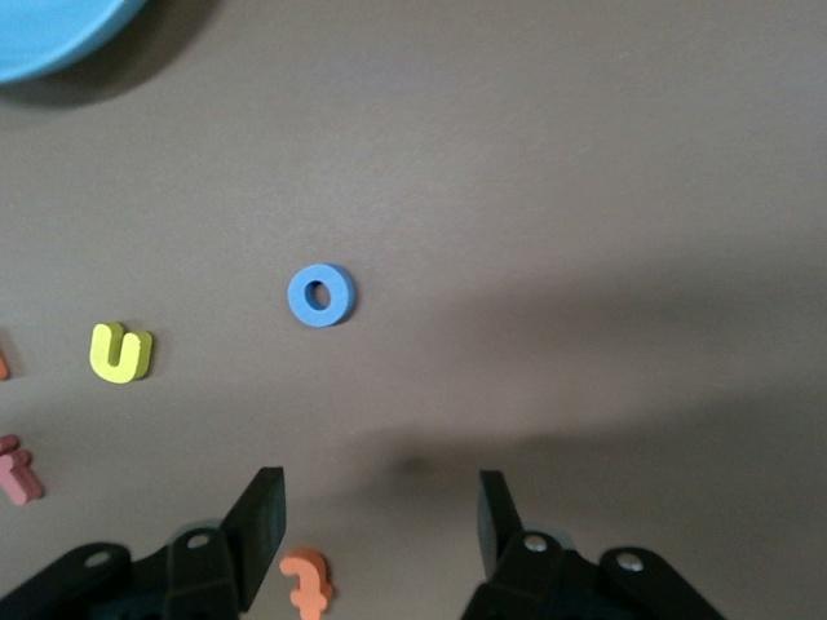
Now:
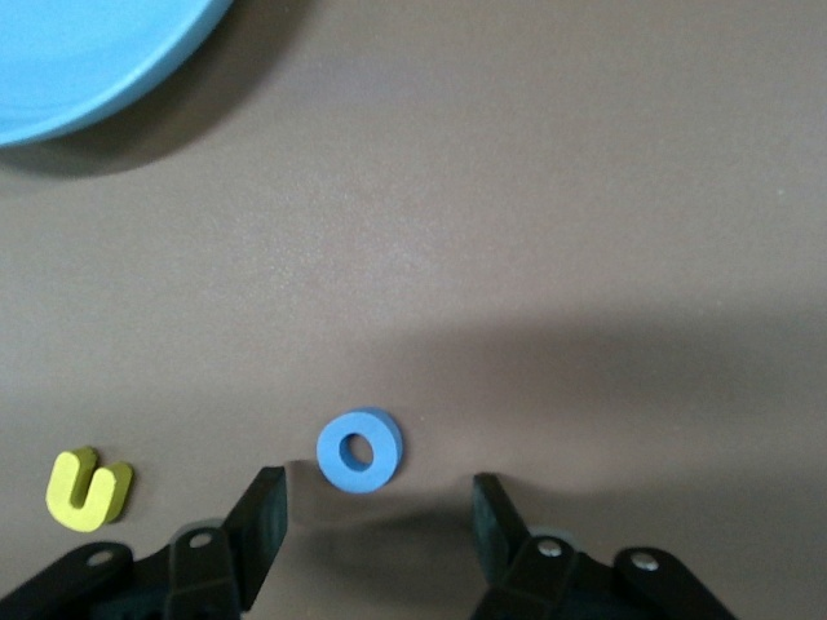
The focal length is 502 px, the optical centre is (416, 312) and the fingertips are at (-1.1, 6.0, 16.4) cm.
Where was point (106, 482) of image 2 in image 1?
[133, 342]
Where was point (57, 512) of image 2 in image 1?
[99, 370]
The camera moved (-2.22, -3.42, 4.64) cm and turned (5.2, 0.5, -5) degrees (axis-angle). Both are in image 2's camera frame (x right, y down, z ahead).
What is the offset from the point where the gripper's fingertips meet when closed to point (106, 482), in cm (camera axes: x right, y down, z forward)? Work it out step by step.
In image 1: (133, 342)
Lens distortion: small
Corrected for the turn = (133, 342) rotated by (-5.2, -0.5, 5) degrees = (122, 363)
Shift in y = 363 - 482 = -119 px
Pixels from centre = 363 - 312 = 51 px
Depth = (focal length * move down - pixels from centre * move ahead) / shift = (502 * (-3.42) - 51 * 4.64) / (-119) = (-1716.84 - 236.64) / (-119) = -1953.48 / (-119) = 16.4 cm
Right of the camera ≈ -10.2 cm
Down from the camera ≈ 5.7 cm
Offset = (right, down, depth) - fingertips = (-10.2, 5.7, 16.4) - (-1.1, 6.0, 16.4) = (-9.1, -0.3, 0.0) cm
Between the fingers? no
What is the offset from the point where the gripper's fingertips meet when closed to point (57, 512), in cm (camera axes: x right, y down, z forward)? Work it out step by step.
In image 1: (99, 370)
Lens distortion: small
Corrected for the turn = (99, 370) rotated by (-5.2, -0.5, 5) degrees = (83, 388)
Shift in y = 388 - 512 = -124 px
Pixels from centre = 388 - 312 = 76 px
Depth = (focal length * move down - pixels from centre * move ahead) / shift = (502 * (-3.42) - 76 * 4.64) / (-124) = (-1716.84 - 352.64) / (-124) = -2069.48 / (-124) = 16.7 cm
Right of the camera ≈ -12.1 cm
Down from the camera ≈ 6.8 cm
Offset = (right, down, depth) - fingertips = (-12.1, 6.8, 16.7) - (-1.1, 6.0, 16.4) = (-11.0, 0.8, 0.3) cm
Between the fingers? no
